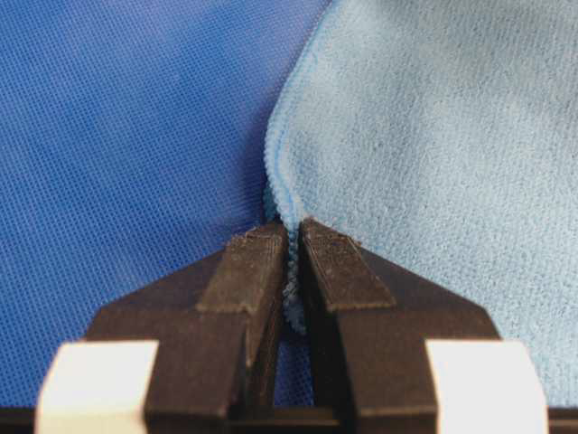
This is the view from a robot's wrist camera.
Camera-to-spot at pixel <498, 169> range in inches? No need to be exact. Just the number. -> 7
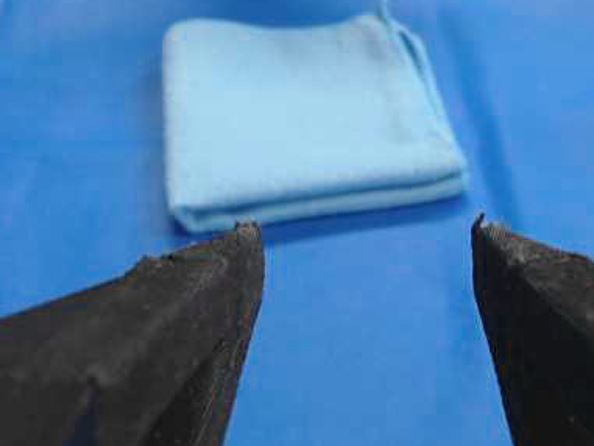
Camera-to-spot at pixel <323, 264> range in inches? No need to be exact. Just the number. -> 18
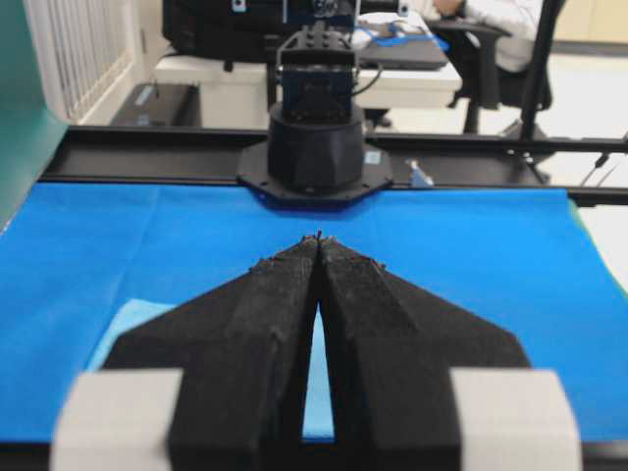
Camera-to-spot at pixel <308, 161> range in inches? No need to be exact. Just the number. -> 30
